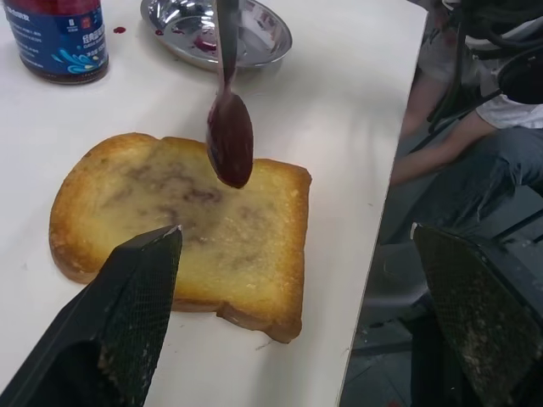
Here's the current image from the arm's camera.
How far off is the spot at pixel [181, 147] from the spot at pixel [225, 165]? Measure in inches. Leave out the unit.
3.8
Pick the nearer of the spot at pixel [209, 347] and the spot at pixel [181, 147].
spot at pixel [209, 347]
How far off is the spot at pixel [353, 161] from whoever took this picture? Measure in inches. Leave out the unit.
10.9
